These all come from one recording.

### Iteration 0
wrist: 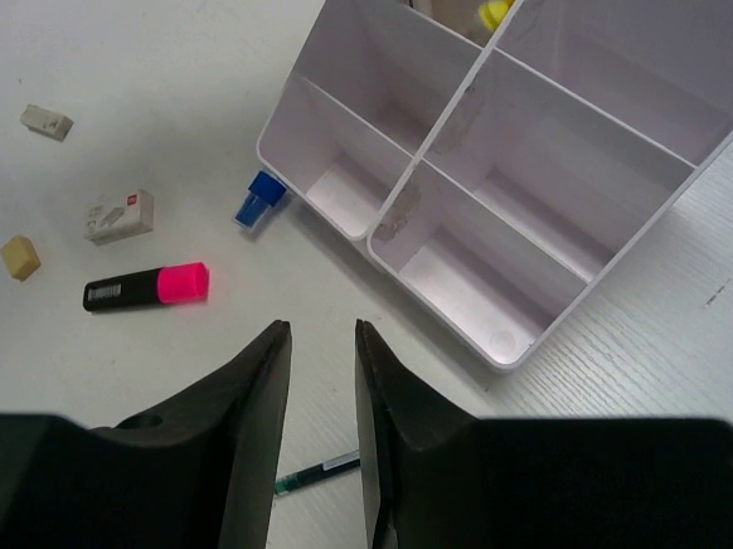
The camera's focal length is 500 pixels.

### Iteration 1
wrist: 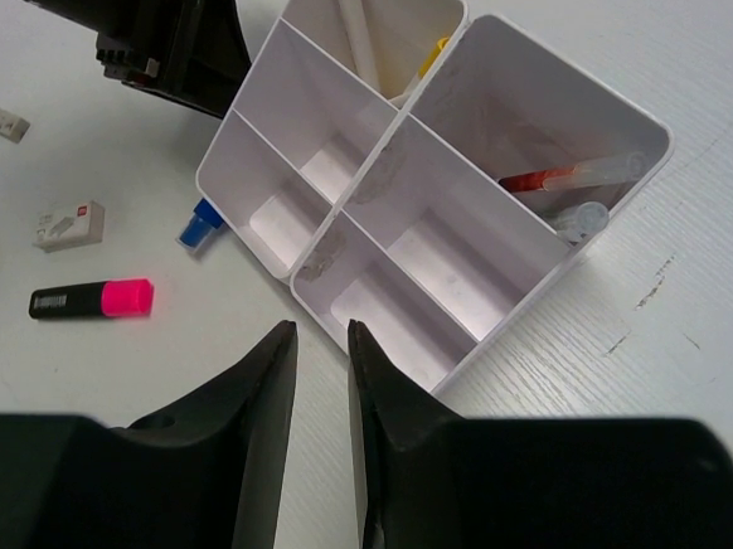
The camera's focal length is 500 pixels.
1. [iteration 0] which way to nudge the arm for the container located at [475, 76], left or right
right

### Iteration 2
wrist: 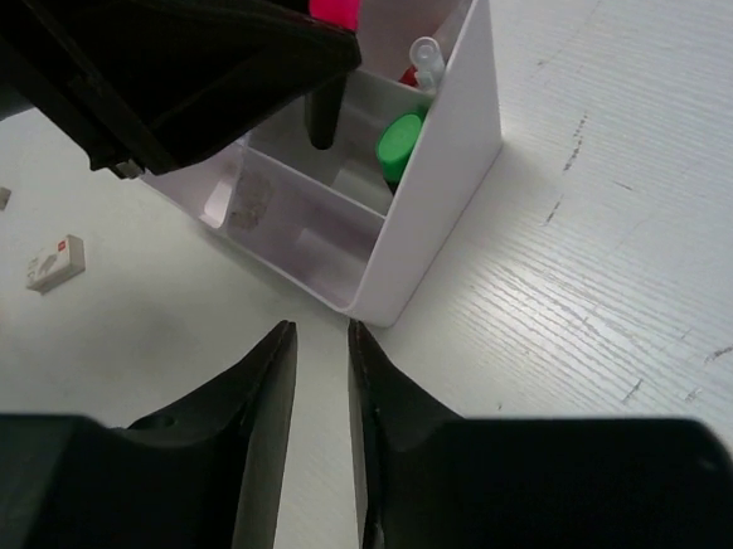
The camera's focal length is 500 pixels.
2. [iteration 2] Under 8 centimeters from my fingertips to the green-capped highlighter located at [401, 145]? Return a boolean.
false
